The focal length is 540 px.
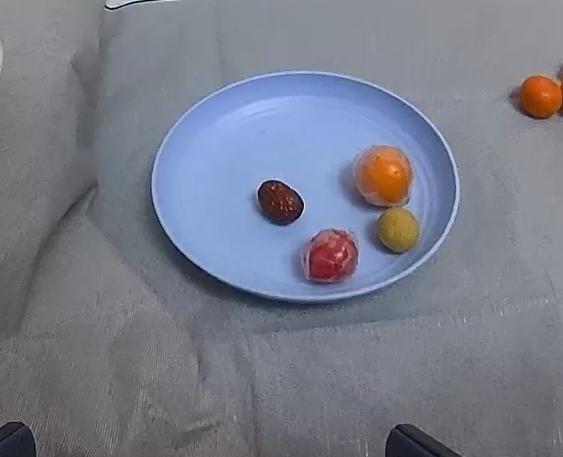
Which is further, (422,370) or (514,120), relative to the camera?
(514,120)

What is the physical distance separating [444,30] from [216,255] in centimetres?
32.4

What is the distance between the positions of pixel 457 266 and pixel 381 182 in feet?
0.227

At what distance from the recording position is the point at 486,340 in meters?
0.290

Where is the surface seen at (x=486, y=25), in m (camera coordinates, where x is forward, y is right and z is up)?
(0.479, 0.204, 0.202)

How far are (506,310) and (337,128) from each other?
0.172 meters

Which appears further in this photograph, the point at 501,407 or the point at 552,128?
the point at 552,128

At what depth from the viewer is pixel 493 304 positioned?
304mm

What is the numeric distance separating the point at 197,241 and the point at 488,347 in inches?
7.25

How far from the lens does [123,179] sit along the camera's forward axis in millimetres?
373

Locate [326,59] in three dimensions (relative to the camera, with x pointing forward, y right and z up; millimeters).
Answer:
(450, 41, 147)

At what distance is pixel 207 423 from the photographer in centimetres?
25.2

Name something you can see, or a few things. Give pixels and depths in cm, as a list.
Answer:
- yellow-green fruit [399,228]: 31.7 cm
- wrapped orange fruit [384,175]: 32.7 cm
- dark date [278,201]: 33.2 cm
- blue plate [231,130]: 38.5 cm
- wrapped red fruit [331,257]: 29.9 cm

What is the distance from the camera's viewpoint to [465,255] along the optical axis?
325 millimetres

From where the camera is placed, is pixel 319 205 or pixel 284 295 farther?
pixel 319 205

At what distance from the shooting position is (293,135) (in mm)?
383

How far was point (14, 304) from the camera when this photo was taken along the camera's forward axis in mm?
236

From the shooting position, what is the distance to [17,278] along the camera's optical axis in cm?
23.8
